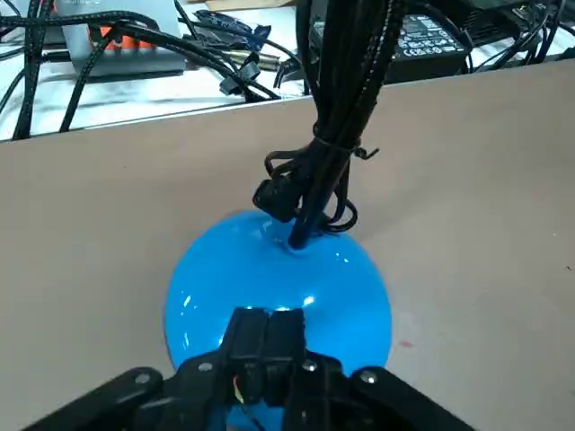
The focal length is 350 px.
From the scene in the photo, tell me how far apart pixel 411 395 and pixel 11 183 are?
271mm

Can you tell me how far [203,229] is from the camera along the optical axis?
0.788 feet

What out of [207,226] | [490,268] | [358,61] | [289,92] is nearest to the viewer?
[358,61]

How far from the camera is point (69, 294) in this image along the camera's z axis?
20.1cm

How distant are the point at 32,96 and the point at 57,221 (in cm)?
10.3

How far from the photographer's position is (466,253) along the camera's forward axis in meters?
0.271

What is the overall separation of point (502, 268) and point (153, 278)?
256 mm

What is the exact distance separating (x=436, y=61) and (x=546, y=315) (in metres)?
0.282

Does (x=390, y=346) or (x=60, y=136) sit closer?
(x=390, y=346)

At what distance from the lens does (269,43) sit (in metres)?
0.354

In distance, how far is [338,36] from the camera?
10.3 centimetres

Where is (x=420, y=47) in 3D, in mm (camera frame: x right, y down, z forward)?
(144, -190, 380)

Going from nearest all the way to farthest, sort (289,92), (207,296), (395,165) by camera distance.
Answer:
1. (207,296)
2. (395,165)
3. (289,92)

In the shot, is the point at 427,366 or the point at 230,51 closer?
the point at 427,366

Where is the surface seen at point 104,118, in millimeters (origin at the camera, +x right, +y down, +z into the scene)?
(-154, -84, 286)

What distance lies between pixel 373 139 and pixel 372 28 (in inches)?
9.10

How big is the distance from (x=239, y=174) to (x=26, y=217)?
143mm

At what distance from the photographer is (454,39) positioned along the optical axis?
40.3 centimetres

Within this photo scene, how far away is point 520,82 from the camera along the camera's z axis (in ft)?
1.416

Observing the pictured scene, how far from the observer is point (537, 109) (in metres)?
0.404

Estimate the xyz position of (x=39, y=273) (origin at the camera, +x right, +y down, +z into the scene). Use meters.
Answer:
(-0.149, 0.032, 0.205)

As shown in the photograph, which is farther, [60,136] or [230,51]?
[230,51]

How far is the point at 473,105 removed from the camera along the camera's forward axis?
1.257 feet
